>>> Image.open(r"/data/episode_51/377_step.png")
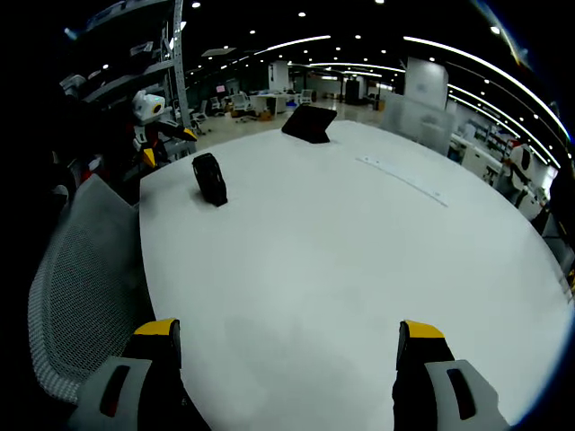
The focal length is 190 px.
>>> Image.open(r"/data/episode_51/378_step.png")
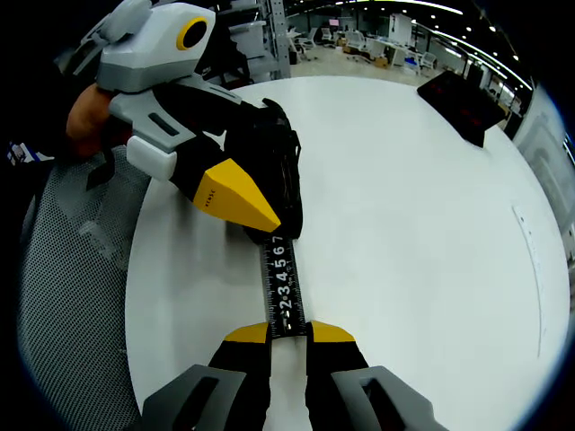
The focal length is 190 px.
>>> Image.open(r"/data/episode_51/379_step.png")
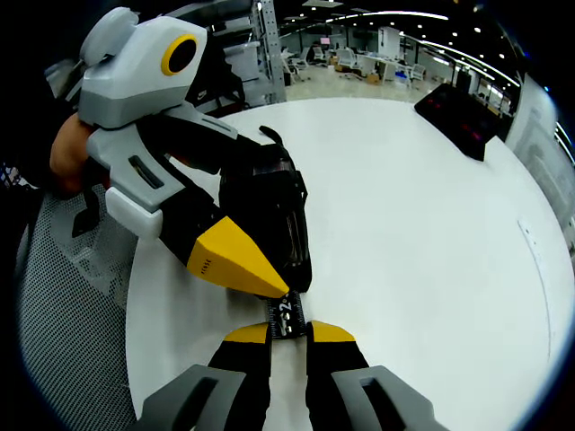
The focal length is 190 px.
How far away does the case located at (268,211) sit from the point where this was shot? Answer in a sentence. I'd estimate 110mm.
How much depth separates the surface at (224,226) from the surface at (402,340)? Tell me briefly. 21mm behind.
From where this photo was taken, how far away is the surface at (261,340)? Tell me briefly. 81mm or so.
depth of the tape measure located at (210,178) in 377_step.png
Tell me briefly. Somewhere near 329mm.
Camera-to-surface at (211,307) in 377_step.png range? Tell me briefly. About 195mm.
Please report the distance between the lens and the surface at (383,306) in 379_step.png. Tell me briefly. Approximately 123mm.
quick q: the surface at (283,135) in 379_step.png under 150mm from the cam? no
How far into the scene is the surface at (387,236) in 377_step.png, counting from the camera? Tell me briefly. Depth: 267mm.
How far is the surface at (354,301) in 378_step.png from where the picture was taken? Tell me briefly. About 127mm from the camera.
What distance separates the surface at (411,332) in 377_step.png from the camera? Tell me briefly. Around 84mm.
